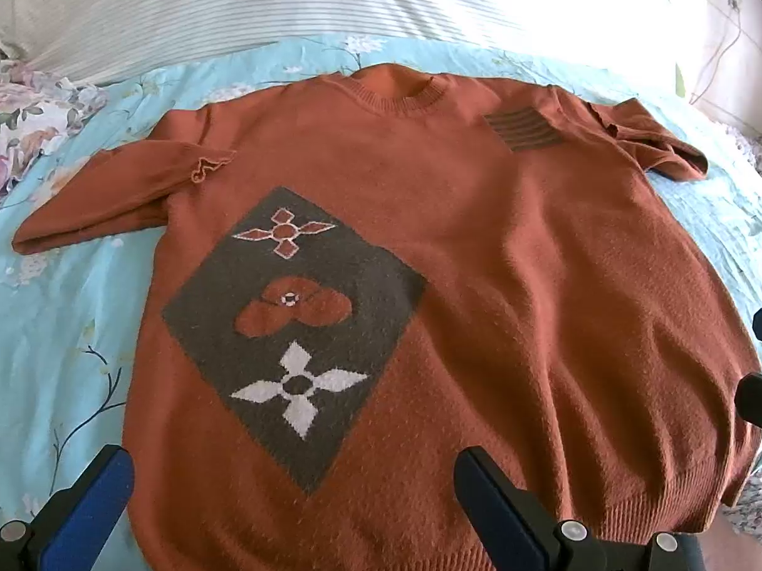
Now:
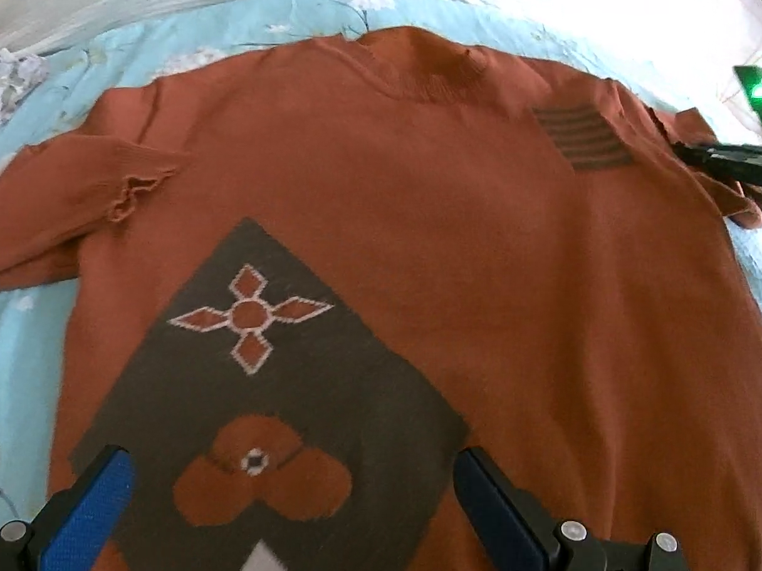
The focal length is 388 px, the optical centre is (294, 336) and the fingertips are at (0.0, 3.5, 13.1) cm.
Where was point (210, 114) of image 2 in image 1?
[249, 128]
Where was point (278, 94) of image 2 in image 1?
[296, 114]
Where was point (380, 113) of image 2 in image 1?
[368, 124]
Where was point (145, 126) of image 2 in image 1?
[202, 134]
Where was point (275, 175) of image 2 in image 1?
[296, 162]
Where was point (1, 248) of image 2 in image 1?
[91, 211]
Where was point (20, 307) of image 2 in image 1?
[114, 244]
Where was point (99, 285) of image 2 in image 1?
[183, 221]
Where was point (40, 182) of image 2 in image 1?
[118, 172]
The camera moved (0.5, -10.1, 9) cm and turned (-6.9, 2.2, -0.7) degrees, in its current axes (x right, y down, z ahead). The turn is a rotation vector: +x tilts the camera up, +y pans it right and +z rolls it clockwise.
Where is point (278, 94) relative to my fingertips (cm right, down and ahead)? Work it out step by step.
Same point in image 1: (296, 114)
Lens distortion: too large to triangulate
Depth ≈ 25.8 cm
Right of the camera ≈ -1.2 cm
Down from the camera ≈ -18.8 cm
Offset = (right, down, depth) - fingertips = (-1.2, -18.8, 25.8) - (0.0, 3.5, 13.1) = (-1.2, -22.3, 12.7) cm
Between the fingers? no
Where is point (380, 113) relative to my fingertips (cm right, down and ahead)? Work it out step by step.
Same point in image 1: (368, 124)
Lens distortion: too large to triangulate
Depth ≈ 24.7 cm
Right of the camera ≈ 6.4 cm
Down from the camera ≈ -16.5 cm
Offset = (right, down, depth) - fingertips = (6.4, -16.5, 24.7) - (0.0, 3.5, 13.1) = (6.4, -20.0, 11.6) cm
Between the fingers? no
